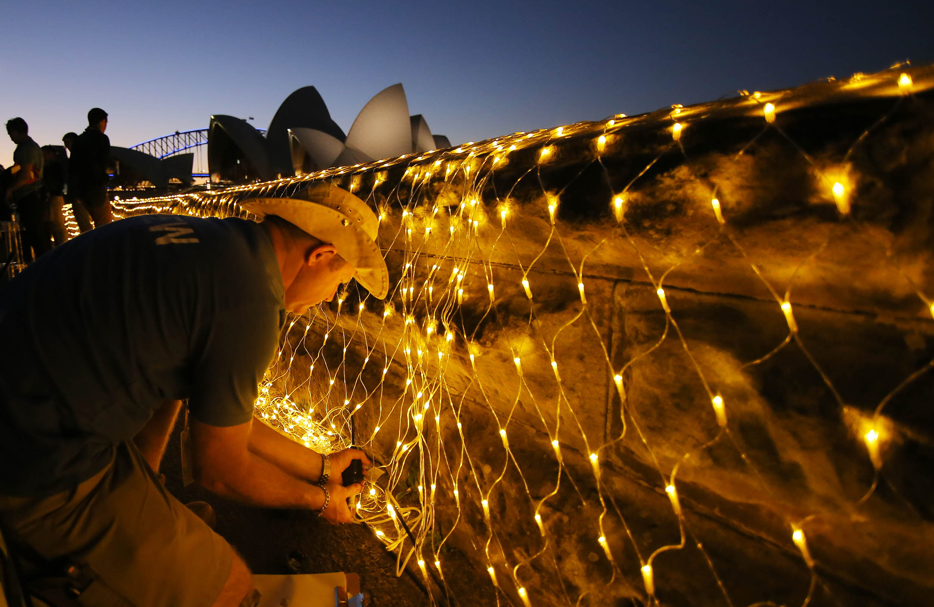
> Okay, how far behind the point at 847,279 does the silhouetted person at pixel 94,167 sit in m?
~3.934 m.
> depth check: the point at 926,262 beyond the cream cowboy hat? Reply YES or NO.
NO.
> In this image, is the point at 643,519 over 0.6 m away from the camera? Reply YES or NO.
YES.
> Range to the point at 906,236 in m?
~0.835 m.
